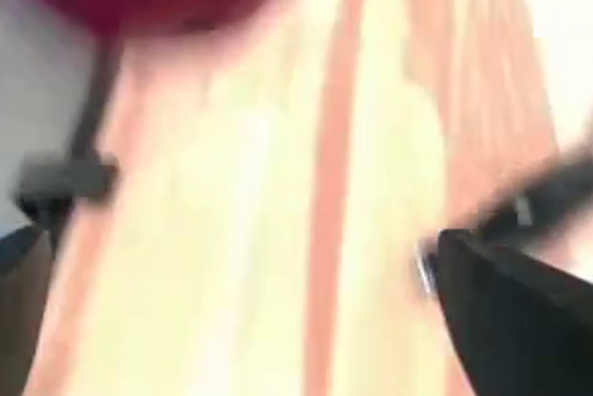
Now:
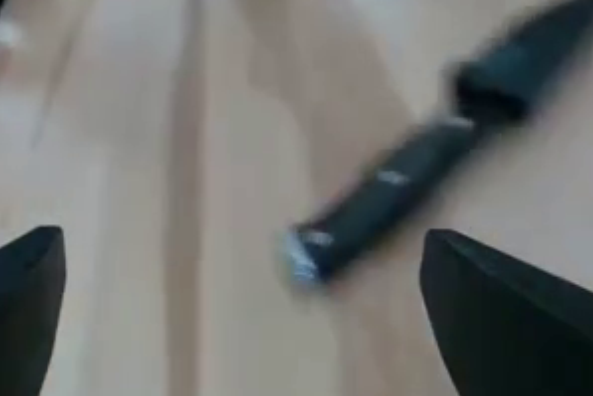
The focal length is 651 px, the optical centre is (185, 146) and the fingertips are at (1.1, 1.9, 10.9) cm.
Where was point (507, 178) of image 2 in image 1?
out of view
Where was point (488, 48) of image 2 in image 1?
out of view
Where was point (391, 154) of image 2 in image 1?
[529, 181]
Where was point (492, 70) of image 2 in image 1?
out of view
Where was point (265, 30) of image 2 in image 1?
[424, 11]
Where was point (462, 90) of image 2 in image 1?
out of view
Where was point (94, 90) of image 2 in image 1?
[253, 57]
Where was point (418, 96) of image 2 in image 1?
[572, 119]
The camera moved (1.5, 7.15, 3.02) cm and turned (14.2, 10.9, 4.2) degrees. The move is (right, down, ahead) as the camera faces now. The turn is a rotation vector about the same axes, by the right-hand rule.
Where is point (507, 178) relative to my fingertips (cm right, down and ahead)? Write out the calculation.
In image 1: out of view, so can't triangulate
Depth ≈ 23.4 cm
Right of the camera = (x - centre x) × depth / focal length = (507 - 185) × 23.4 / 651 = 11.6 cm
Down from the camera = (y - centre y) × depth / focal length = (178 - 146) × 23.4 / 651 = 1.2 cm
Offset = (right, down, depth) - fingertips = (11.6, 1.2, 23.4) - (1.1, 1.9, 10.9) = (10.5, -0.7, 12.5) cm
Is that point where the fingertips would close? no
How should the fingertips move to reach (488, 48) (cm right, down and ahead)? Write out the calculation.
In image 1: out of view, so can't triangulate
Depth ≈ 26.4 cm
Right of the camera = (x - centre x) × depth / focal length = (488 - 185) × 26.4 / 651 = 12.3 cm
Down from the camera = (y - centre y) × depth / focal length = (48 - 146) × 26.4 / 651 = -4.0 cm
Offset = (right, down, depth) - fingertips = (12.3, -4.0, 26.4) - (1.1, 1.9, 10.9) = (11.2, -5.9, 15.5) cm
Is that point where the fingertips would close? no
